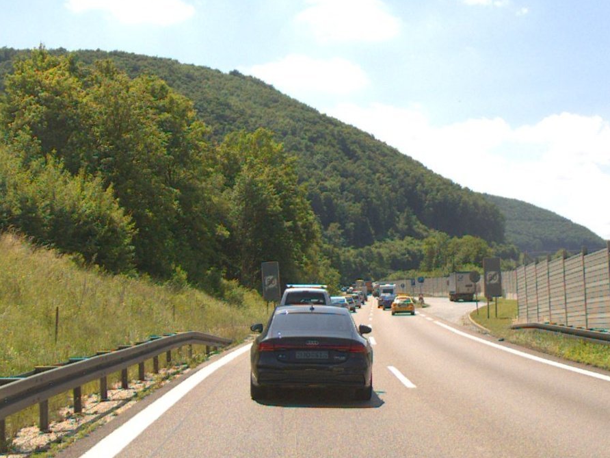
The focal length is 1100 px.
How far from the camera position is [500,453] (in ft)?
36.9

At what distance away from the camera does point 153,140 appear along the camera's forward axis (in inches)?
2642

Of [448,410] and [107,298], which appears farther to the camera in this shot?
[107,298]

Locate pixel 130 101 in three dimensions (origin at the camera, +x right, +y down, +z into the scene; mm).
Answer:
(-10605, -7373, 67563)

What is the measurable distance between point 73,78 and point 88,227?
740 inches

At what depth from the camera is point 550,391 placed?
19.0 m

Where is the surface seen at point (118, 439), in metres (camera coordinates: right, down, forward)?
(-2.04, 2.19, 11.91)

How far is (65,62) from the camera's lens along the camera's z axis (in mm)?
70115

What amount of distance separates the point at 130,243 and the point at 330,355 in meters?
47.2

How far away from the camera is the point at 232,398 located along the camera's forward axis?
56.0 ft

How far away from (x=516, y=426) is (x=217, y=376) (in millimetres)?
8993

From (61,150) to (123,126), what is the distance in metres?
3.95

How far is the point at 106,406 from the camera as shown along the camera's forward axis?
16.0 metres

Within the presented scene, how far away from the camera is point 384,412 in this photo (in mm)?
15146

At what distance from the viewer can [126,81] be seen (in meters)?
65.6

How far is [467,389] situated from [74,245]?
37907 mm

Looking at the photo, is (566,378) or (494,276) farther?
(494,276)

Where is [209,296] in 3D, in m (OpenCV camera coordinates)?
(-6.04, 4.04, 69.51)

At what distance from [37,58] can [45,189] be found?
19.8 meters

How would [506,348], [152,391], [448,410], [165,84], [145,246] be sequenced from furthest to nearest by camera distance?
[165,84], [145,246], [506,348], [152,391], [448,410]

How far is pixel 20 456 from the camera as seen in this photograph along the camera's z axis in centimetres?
1073

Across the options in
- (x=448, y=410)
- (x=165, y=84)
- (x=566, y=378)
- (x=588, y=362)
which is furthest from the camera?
(x=165, y=84)

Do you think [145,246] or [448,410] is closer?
[448,410]
